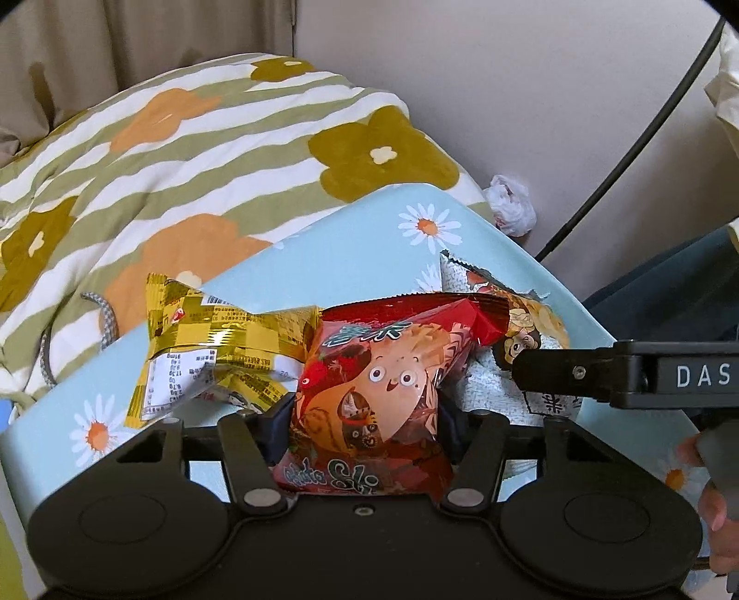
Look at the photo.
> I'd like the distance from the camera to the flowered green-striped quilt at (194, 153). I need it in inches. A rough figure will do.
~20 in.
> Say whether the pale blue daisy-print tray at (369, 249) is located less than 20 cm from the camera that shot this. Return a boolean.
False
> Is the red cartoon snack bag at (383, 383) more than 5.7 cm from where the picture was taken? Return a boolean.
True
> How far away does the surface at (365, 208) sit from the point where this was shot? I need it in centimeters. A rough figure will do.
~26 cm.
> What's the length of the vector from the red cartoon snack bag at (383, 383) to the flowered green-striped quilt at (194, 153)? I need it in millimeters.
~596 mm.
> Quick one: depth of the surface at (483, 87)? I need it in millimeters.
~605 mm.
